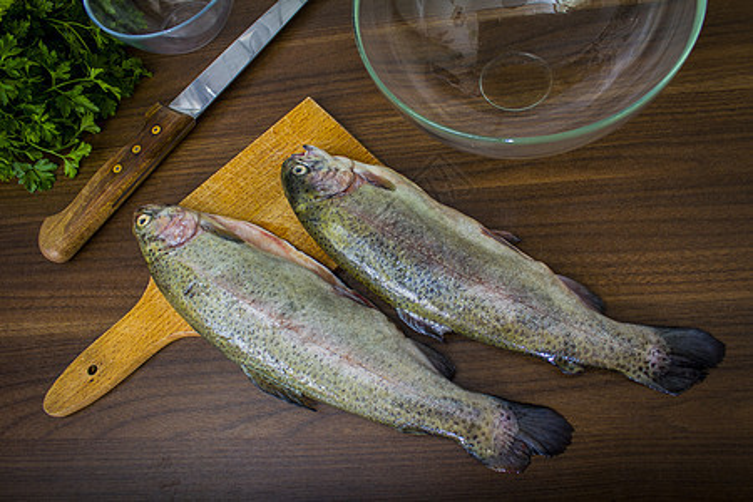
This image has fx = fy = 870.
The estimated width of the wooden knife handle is 1.0 inches.
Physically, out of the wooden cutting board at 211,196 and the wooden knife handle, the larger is the wooden cutting board.
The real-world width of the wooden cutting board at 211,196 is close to 4.1 inches.
